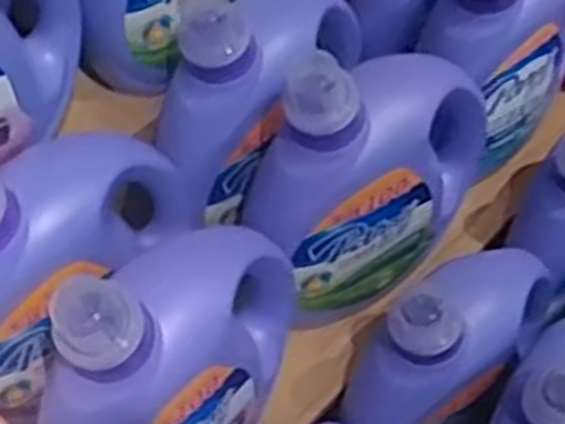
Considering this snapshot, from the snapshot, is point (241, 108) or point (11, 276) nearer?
point (11, 276)

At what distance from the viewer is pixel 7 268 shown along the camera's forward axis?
29.66 inches

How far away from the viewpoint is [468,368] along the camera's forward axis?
913mm

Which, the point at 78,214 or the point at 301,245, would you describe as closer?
the point at 78,214

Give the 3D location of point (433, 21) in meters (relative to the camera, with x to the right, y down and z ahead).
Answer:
(0.139, -0.176, 0.996)

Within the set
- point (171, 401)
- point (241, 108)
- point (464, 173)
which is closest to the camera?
point (171, 401)

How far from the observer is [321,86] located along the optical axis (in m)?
0.793

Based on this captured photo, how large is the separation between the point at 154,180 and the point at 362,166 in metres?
0.174

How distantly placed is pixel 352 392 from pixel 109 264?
0.826 feet

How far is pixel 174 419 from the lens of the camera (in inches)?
28.76

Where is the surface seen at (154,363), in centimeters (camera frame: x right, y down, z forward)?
(-8.4, 9.9, 69.1)

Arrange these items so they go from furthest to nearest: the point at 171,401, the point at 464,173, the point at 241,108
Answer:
the point at 464,173 → the point at 241,108 → the point at 171,401

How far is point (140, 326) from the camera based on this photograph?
673mm

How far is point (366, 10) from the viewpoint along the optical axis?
41.29 inches

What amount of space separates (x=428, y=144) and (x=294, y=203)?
132 mm

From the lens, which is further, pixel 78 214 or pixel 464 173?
pixel 464 173

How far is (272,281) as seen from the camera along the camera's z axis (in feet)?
2.760

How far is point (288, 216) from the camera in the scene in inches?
34.45

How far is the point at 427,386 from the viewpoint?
0.897m

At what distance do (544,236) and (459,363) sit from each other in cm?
21.0

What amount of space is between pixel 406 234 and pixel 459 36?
189mm

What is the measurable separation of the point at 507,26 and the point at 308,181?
26.3 centimetres

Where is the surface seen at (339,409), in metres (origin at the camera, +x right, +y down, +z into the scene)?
(0.050, 0.174, 0.937)
